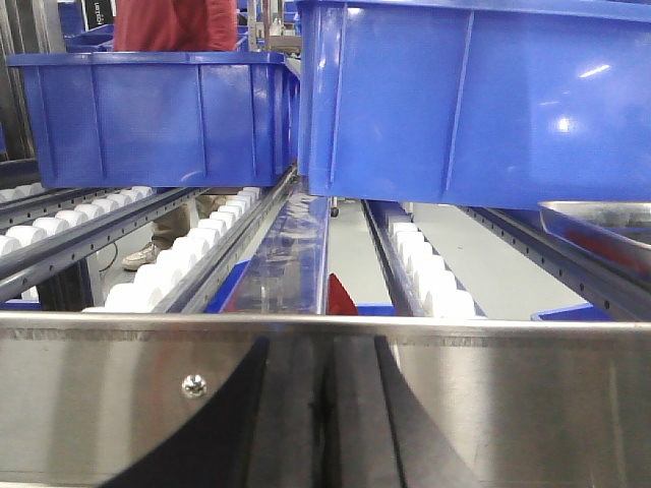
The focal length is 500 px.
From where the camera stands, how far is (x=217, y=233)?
447 millimetres

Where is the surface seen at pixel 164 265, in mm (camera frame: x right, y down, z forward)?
(-99, 29, 333)

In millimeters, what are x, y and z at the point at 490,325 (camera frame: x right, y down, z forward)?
(60, 35, 171)

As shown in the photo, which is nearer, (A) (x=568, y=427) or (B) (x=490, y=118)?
(A) (x=568, y=427)

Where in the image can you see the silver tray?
(601, 220)

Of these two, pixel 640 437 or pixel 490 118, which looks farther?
pixel 490 118

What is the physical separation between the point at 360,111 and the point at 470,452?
304 mm

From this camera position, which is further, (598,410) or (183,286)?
(183,286)

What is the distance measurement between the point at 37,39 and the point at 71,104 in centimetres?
22.1

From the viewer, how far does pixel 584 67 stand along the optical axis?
0.407 meters

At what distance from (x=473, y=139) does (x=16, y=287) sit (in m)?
0.385

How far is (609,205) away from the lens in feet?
1.372

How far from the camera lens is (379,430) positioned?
7.7cm

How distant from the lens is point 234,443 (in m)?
0.071

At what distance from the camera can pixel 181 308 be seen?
1.015ft

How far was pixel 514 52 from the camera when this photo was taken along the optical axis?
0.403m

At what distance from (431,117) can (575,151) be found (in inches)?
4.99

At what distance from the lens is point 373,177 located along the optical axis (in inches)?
17.55
